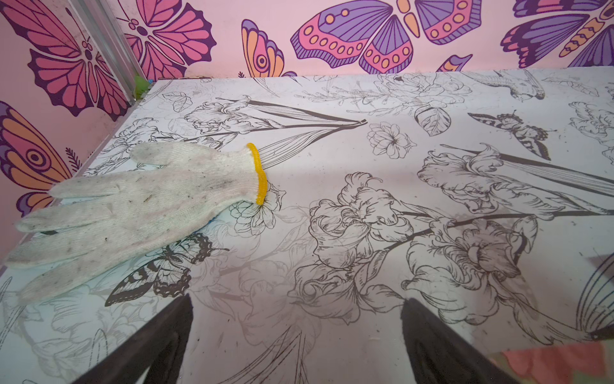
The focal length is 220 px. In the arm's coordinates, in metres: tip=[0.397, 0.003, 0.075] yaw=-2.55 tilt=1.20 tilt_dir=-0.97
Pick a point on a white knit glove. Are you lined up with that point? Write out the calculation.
White knit glove: pixel (139, 205)
Spot straight below the gripper: (295, 341)
Error right in the picture ≈ -0.148 m
Error up in the picture ≈ 0.103 m
Picture right, in the arm's axes = (cos(yaw), sin(yaw)) = (cos(-2.55), sin(-2.55)) = (-0.830, -0.558)
Picture up, in the arm's axes = (-sin(yaw), cos(yaw)) = (0.558, -0.830)
Move = error right × picture right + error up × picture up = -0.148 × (-0.830, -0.558) + 0.103 × (0.558, -0.830) = (0.180, -0.003) m
Goal = tip + move = (0.397, 0.003) + (0.180, -0.003) = (0.577, 0.000) m
Distance to move = √(0.180² + (-0.003)²) = 0.180 m
Lined up (within 0.02 m)? 0.180 ≥ 0.02, so no
